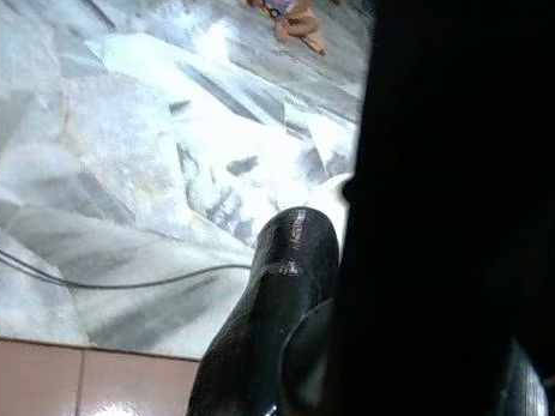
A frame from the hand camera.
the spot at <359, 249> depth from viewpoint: 0.06 metres
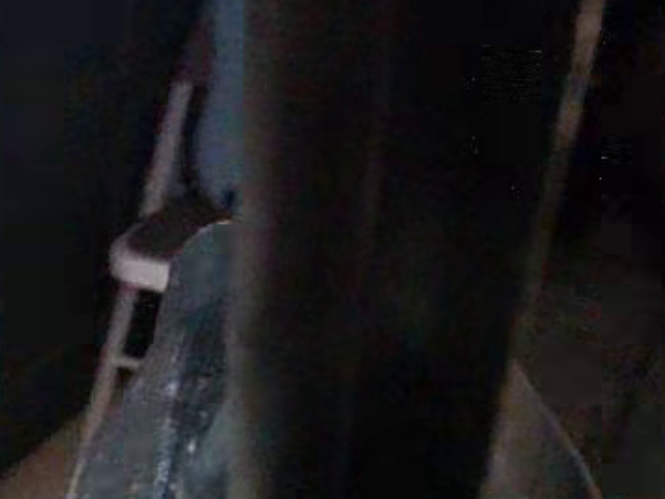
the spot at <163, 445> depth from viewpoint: 0.06 metres
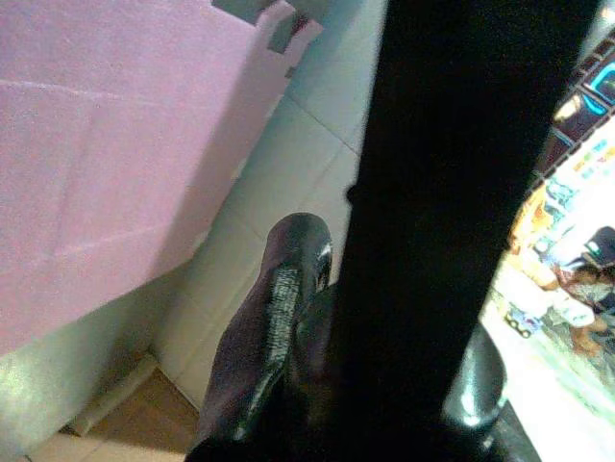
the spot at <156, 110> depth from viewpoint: 0.35 metres
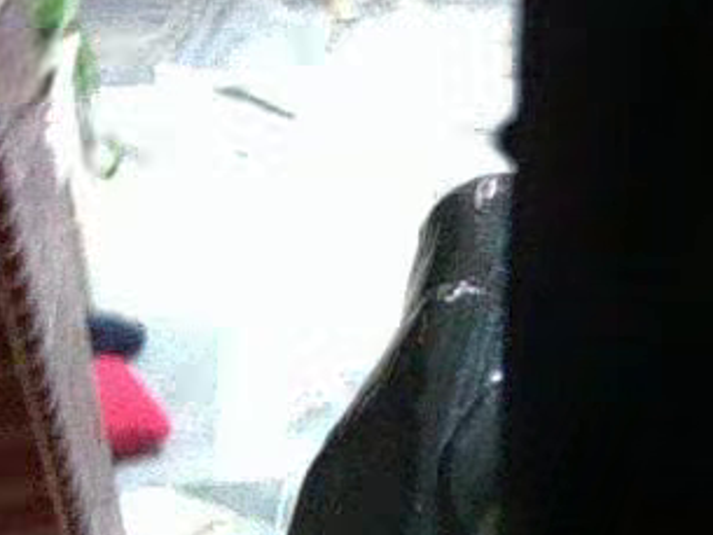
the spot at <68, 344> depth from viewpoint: 0.69 metres
